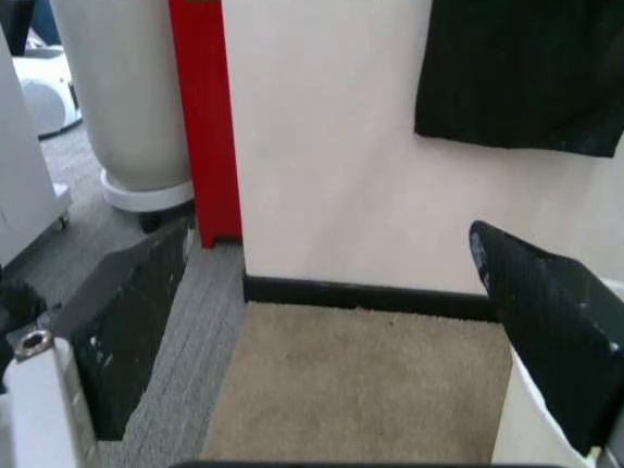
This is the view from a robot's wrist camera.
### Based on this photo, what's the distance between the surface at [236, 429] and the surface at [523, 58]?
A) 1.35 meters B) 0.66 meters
B) 0.66 meters

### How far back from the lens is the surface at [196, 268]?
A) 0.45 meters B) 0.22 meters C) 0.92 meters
C) 0.92 meters

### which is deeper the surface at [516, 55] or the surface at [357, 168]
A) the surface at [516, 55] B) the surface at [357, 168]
B) the surface at [357, 168]

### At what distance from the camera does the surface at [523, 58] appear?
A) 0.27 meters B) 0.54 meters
B) 0.54 meters

